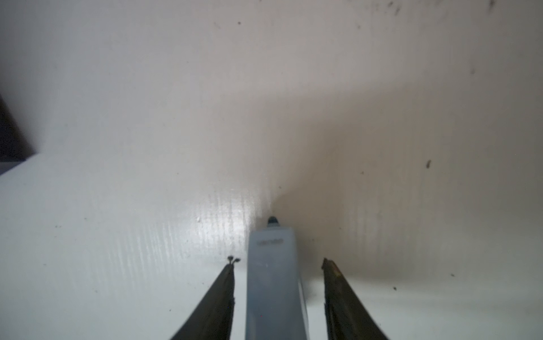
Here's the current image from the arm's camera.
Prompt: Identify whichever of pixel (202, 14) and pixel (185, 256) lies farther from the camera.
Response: Pixel (185, 256)

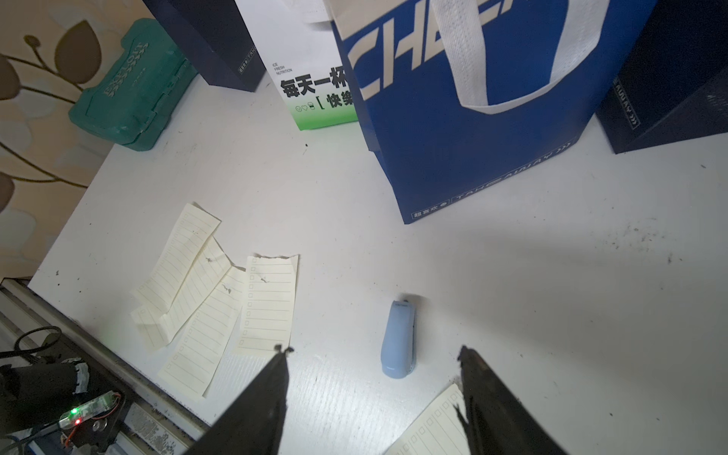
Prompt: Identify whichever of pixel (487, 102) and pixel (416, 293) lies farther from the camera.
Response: Pixel (416, 293)

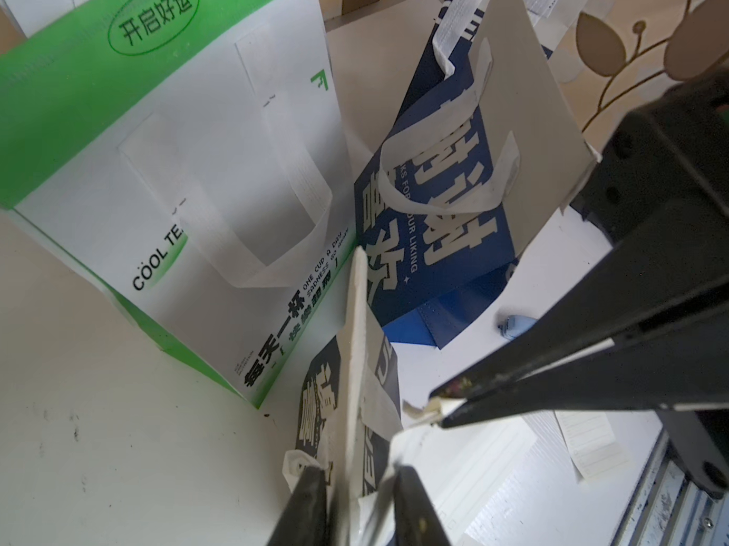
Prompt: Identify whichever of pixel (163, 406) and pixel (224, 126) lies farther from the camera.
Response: Pixel (163, 406)

